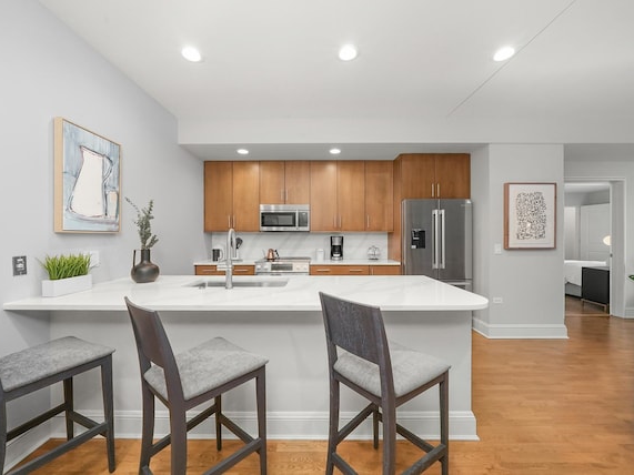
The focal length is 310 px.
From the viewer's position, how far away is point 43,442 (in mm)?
1737

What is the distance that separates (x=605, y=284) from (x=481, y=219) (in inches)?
116

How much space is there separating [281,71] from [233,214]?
7.54 ft

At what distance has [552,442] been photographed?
1.89m

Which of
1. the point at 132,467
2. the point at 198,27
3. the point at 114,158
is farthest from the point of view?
the point at 114,158

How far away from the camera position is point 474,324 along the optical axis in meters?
4.02

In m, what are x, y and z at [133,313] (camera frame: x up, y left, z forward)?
(-0.30, 0.72, 1.19)

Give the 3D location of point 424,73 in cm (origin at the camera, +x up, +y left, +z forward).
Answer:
(134, -87, 257)

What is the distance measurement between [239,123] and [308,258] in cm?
207

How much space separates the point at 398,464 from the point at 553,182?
3.59 meters

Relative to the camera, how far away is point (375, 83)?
8.93ft

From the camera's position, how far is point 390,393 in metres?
1.18

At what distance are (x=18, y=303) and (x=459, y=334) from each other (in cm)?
239

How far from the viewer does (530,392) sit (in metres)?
2.48

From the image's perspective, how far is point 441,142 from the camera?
141 inches

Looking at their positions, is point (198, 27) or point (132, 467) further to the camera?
point (198, 27)

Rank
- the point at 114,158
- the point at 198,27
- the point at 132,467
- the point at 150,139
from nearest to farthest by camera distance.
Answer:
1. the point at 132,467
2. the point at 198,27
3. the point at 114,158
4. the point at 150,139

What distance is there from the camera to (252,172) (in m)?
4.34

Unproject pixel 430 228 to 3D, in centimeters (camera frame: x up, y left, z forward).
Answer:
(12, -141, 397)

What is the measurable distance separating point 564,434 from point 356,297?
159cm

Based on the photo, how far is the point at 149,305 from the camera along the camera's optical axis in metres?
1.50

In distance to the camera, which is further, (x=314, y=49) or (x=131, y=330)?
(x=314, y=49)

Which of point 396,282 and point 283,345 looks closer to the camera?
point 283,345
